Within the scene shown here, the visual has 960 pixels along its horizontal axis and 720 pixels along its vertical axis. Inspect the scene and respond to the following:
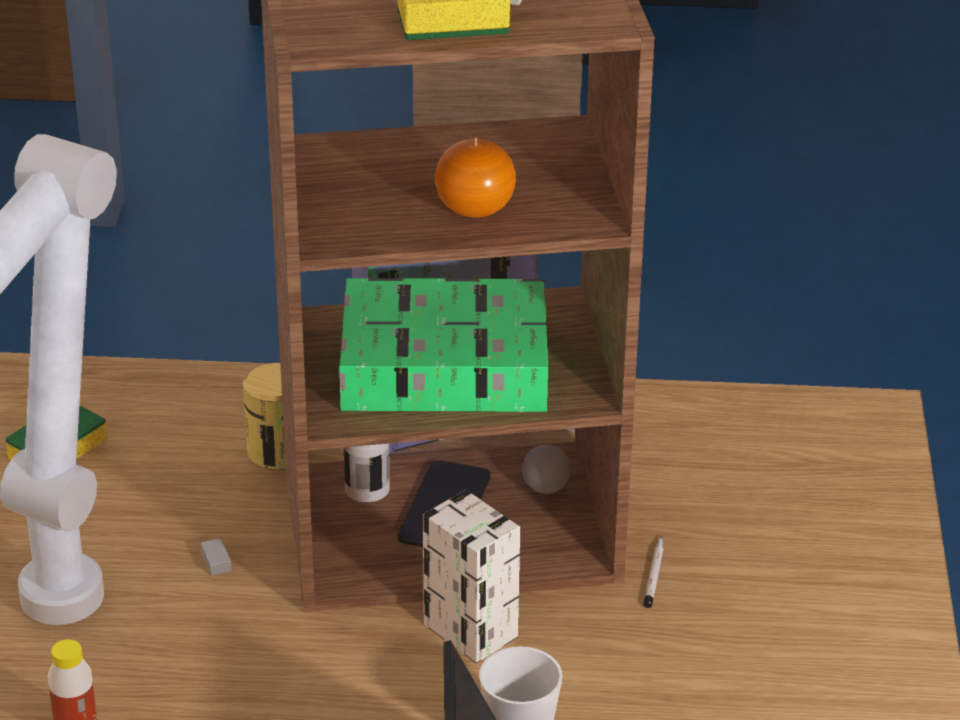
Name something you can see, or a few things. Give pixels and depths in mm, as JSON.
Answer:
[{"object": "block", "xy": [216, 556], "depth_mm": 2711}, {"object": "bottle", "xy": [71, 683], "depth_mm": 2442}]

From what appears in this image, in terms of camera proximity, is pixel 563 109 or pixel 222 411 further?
pixel 563 109

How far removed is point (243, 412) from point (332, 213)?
55.8 centimetres

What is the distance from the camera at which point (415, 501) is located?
278.5 cm

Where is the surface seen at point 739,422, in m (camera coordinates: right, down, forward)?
(0.319, 0.077, 2.947)

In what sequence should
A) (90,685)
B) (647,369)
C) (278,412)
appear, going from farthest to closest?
(647,369) → (278,412) → (90,685)

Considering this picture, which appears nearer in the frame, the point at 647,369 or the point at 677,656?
the point at 677,656

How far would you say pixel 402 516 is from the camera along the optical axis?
277.5 centimetres

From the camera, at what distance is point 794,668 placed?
259.1 cm

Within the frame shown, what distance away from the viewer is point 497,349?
2.556 meters

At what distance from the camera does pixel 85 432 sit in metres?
2.872

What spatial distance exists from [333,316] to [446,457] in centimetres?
26.1

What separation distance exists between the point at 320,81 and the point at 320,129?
20.2cm

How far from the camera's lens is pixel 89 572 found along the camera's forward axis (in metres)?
2.658

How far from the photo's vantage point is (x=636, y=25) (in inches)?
91.23

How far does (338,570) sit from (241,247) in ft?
6.419

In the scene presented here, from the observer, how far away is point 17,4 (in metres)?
4.896

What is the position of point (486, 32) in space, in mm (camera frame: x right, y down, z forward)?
(6, -313, 2297)
